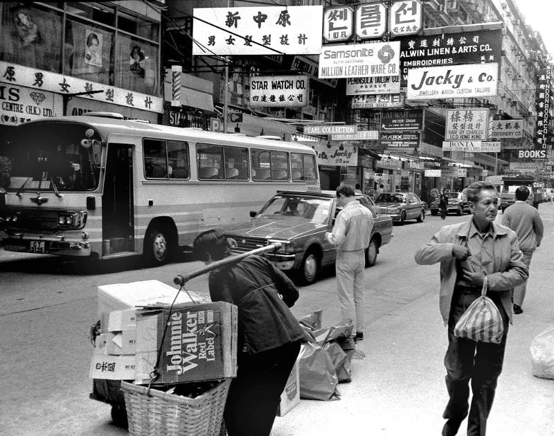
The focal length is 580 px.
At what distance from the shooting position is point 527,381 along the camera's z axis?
536 centimetres

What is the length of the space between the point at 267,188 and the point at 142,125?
485cm

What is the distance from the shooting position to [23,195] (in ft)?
36.6

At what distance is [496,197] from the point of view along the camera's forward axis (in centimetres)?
374

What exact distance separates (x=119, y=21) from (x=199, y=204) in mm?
9039

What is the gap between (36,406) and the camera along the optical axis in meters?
4.55

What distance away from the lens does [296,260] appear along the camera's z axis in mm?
9945

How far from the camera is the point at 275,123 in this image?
27.0m

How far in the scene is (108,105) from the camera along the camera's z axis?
61.4 ft

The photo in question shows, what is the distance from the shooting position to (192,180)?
13.6 m

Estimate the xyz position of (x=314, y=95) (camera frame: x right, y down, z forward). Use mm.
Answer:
(2109, -6848, 32531)

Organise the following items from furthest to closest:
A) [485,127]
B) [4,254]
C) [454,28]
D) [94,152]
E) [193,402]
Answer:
[485,127]
[454,28]
[4,254]
[94,152]
[193,402]

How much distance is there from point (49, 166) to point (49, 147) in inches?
14.9

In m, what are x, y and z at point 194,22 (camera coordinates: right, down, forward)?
(-2.86, -6.76, 20.16)

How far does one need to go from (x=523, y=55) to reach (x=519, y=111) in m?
19.1

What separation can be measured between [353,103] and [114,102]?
12411mm

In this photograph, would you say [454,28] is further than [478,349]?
Yes

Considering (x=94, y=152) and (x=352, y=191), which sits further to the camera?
(x=94, y=152)

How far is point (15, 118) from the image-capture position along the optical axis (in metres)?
15.4

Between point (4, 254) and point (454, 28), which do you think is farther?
point (454, 28)

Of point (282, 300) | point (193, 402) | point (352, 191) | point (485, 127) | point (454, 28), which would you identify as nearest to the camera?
point (193, 402)

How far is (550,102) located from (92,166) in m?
62.8

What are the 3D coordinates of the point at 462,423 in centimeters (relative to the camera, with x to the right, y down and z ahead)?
(141, 156, 445)
